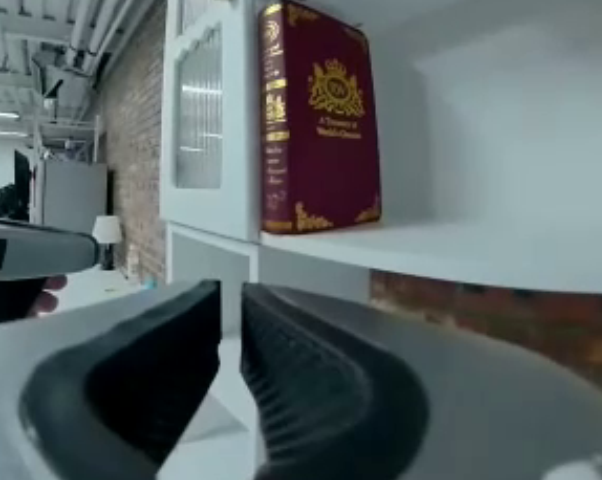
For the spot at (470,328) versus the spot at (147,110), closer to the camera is the spot at (470,328).
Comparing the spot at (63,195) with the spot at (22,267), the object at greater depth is the spot at (63,195).
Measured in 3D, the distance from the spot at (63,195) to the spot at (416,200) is 97.4 inches.
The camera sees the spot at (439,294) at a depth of 21.8 inches.
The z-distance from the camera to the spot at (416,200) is 19.3 inches.
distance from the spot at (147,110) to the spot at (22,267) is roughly 69.1 inches
